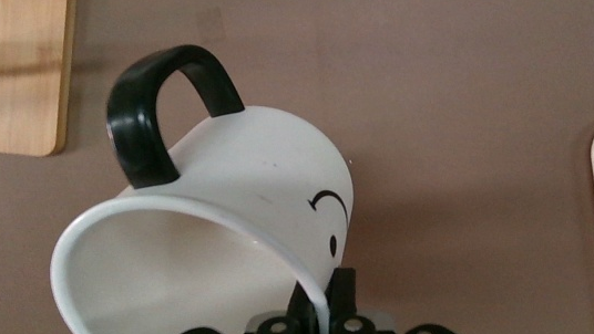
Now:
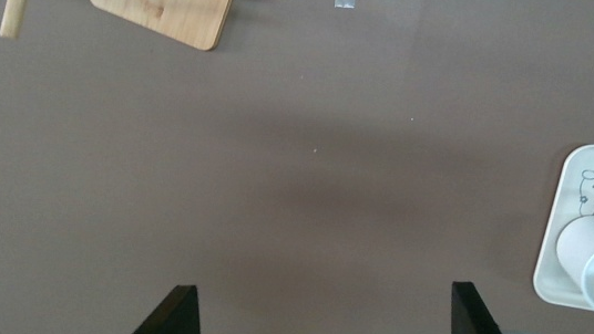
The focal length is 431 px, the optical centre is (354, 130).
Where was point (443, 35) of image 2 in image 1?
[355, 35]
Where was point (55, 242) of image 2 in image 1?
out of view
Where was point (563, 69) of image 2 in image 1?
[535, 25]
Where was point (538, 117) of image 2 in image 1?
[527, 102]
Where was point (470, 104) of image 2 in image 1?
[425, 115]
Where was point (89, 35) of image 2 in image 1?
out of view
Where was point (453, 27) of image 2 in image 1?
[364, 19]
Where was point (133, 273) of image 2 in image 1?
out of view
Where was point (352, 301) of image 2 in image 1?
out of view
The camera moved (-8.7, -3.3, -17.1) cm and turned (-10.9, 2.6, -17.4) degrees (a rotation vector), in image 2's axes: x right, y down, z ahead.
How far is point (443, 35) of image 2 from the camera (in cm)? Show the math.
Match in image 1: (355, 35)
Lens distortion: small
Corrected for the turn = (355, 35) rotated by (10.9, -2.6, 17.4) degrees = (378, -52)
Disparity in y = -52 - 35 = -87 px
Pixels from centre = -52 - 130 = -182 px
Depth = (focal length * move down - pixels from centre * move ahead) / disparity = (431 * (-3.3) - (-182) * (-17.1)) / (-87) = (-1422.3 - 3112.2) / (-87) = -4534.5 / (-87) = 52.1 cm
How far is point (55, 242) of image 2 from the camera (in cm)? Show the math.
Match in image 1: out of view, so can't triangulate
Depth by eye ~ 58.5 cm
